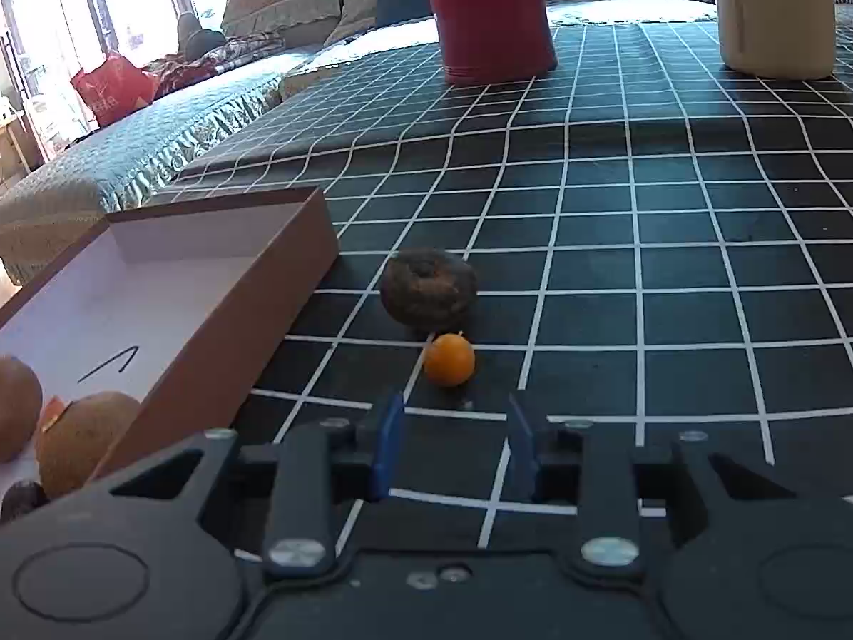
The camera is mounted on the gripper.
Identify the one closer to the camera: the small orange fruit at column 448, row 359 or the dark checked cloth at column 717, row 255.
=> the small orange fruit
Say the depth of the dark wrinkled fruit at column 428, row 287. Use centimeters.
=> 23.5cm
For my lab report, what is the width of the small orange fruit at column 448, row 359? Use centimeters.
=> 2.1cm
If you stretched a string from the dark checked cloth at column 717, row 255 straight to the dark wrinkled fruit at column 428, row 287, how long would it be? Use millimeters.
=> 149mm
